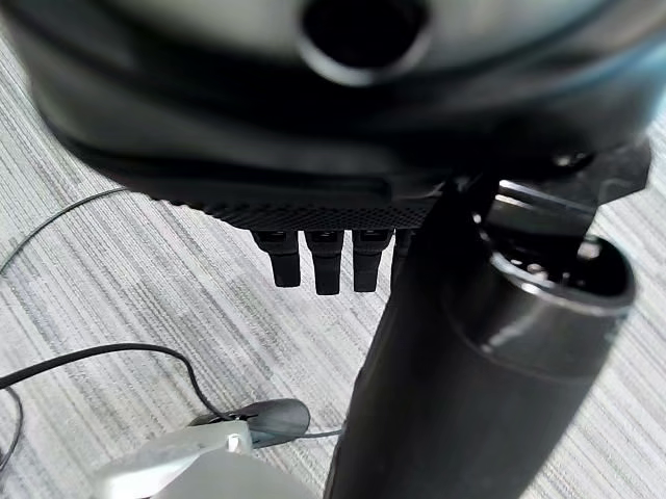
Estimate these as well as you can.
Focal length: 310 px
How far off is the surface at (x=90, y=375) from the surface at (x=540, y=460) in cm?

Around 71.1 centimeters.

Estimate the camera's range to the surface at (x=540, y=460). Answer in cm.

The depth is 6.3 centimeters.

What's the depth to the surface at (x=156, y=396) in cm?

That's 53.8 centimeters.

Is the surface at (x=569, y=145) or is the surface at (x=351, y=334) the farther one from the camera?

The surface at (x=351, y=334) lies farther out.

How far from the camera would you say the surface at (x=41, y=266) is in cm?

58.0 centimeters.

The surface at (x=589, y=434) is how far from the camera in cm?

The depth is 57.8 centimeters.

